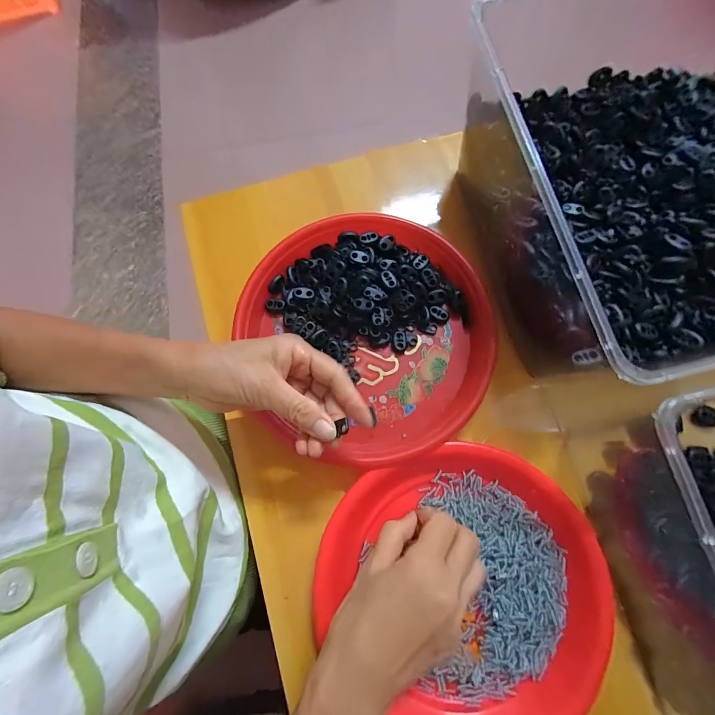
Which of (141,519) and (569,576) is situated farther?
(569,576)

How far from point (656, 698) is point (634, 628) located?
53 millimetres

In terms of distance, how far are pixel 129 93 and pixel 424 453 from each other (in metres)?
1.480

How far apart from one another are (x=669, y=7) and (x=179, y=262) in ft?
4.583

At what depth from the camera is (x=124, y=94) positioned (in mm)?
1135

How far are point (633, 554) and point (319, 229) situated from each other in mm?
402

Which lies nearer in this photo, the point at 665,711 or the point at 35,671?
the point at 35,671

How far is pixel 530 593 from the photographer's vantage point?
0.293m

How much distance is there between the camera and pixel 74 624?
0.592 feet

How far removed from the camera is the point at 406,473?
312mm

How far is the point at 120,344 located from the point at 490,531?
13.25 inches

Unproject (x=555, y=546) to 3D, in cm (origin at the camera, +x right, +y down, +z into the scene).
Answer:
(16.8, 16.1, 30.2)

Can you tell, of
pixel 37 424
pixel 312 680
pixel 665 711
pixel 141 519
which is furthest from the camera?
pixel 665 711

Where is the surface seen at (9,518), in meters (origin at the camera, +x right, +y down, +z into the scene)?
(-0.167, 0.077, 0.170)

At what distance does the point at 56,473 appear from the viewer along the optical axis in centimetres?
19.9

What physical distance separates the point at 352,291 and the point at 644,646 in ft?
1.263

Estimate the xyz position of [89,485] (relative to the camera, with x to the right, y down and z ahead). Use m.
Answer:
(-0.165, 0.079, 0.218)

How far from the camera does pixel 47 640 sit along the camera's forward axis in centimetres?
16.4

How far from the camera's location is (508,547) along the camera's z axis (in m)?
0.301

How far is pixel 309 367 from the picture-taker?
0.265m

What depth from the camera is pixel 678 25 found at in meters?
0.884

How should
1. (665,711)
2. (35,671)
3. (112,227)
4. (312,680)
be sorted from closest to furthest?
(35,671) → (312,680) → (665,711) → (112,227)

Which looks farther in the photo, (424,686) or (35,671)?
(424,686)
